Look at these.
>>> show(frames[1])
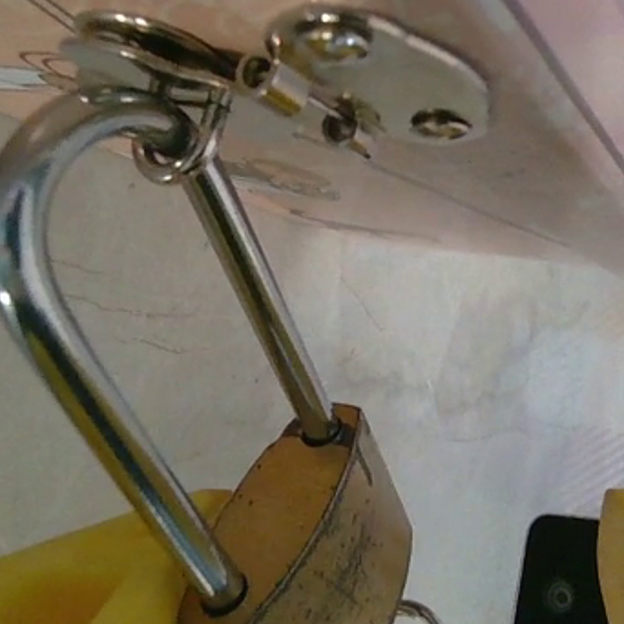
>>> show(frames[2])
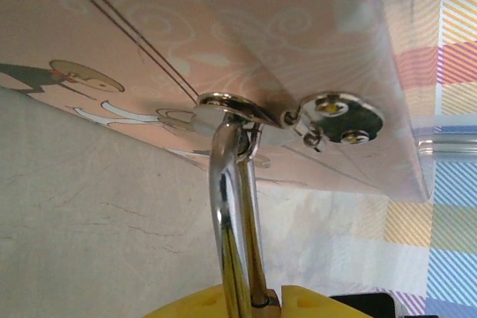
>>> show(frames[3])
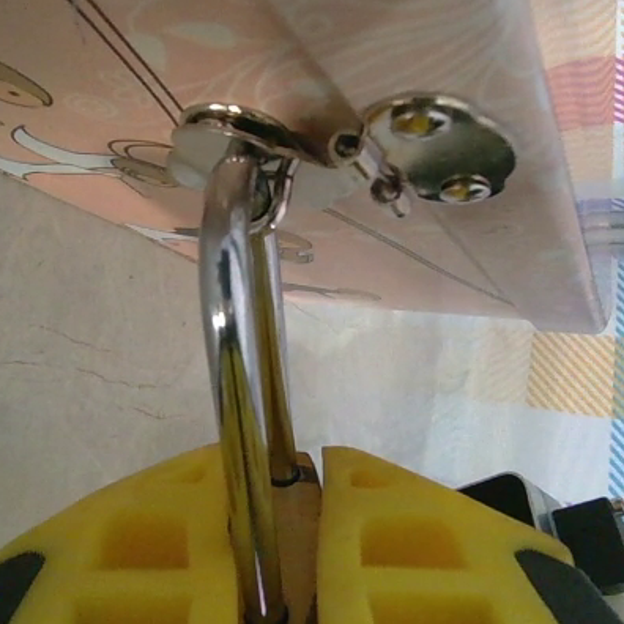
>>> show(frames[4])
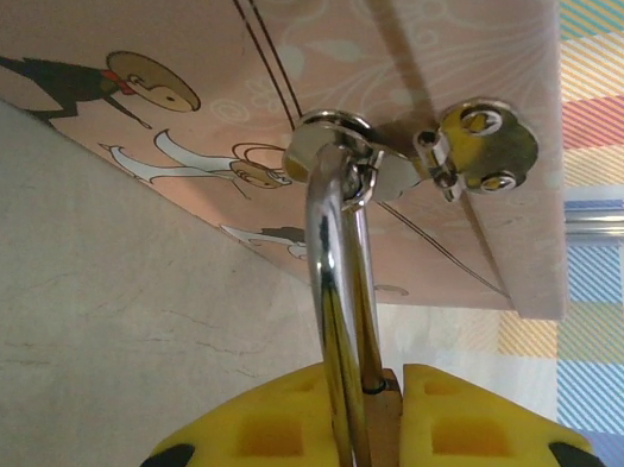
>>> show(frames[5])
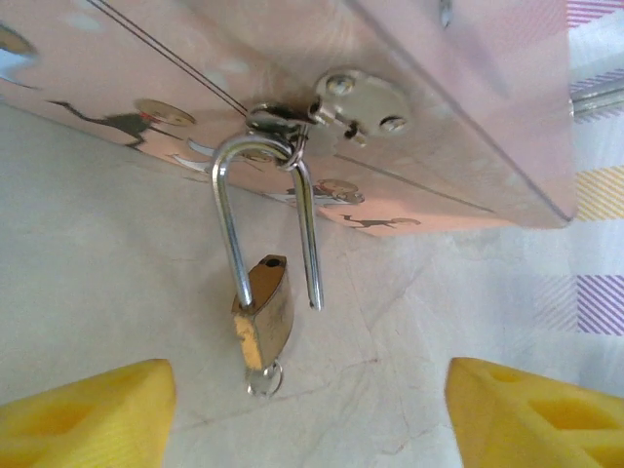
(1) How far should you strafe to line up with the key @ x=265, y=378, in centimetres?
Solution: left by 1.6 cm
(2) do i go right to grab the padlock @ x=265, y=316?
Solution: nope
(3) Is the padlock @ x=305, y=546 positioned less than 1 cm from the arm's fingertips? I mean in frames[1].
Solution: nope
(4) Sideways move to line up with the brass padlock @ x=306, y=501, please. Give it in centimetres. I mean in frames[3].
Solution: right by 0.3 cm
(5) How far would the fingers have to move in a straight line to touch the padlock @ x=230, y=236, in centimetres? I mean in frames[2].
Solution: approx. 4.0 cm
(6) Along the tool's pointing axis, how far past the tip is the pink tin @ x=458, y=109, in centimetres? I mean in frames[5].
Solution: approx. 1.3 cm
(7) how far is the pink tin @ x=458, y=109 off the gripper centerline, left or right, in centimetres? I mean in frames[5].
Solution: right by 3.0 cm
